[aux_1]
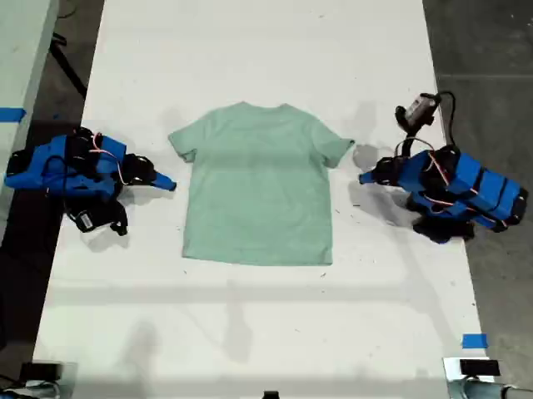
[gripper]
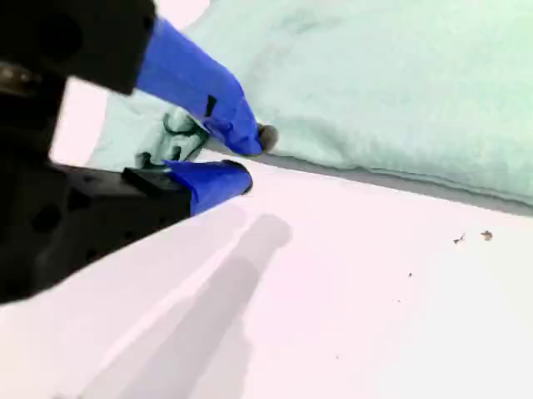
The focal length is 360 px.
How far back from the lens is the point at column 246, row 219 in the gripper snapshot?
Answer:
It's roughly 15.0 centimeters from the lens.
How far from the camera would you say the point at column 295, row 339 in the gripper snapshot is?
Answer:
The depth is 10.7 centimeters.
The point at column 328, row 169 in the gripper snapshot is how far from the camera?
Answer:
15.1 centimeters, roughly.
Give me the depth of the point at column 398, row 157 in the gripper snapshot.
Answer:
Somewhere near 13.4 centimeters.
